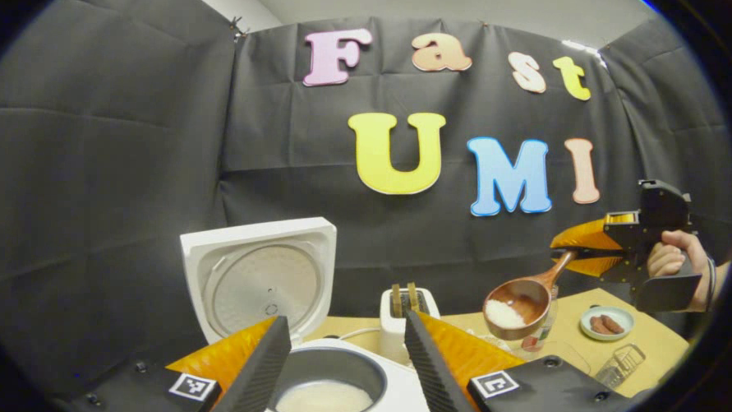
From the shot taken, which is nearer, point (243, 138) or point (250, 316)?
point (250, 316)

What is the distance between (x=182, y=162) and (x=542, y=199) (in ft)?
4.508

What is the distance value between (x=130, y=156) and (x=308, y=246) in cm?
64.9

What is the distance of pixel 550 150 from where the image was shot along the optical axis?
889 millimetres

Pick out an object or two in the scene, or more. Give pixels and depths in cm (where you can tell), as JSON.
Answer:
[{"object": "pot", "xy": [322, 400], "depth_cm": 37.9}, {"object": "wire chopstick holder", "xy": [619, 365]}]

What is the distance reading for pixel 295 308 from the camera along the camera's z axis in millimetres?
438

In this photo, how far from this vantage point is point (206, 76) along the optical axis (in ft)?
2.626

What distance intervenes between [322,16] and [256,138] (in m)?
2.180

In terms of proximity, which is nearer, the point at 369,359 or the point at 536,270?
the point at 369,359

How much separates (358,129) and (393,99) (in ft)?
0.661

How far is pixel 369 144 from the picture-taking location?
0.947m

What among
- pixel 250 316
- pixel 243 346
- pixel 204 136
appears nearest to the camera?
pixel 243 346

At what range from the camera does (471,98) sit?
0.916 m

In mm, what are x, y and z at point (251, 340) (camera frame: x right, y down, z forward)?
(-55, 76, 104)

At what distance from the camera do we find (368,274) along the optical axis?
3.204ft

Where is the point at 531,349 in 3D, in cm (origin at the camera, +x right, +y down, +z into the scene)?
(43.6, 41.6, 47.7)

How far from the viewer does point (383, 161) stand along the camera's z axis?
94.8cm

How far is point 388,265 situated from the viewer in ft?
3.195
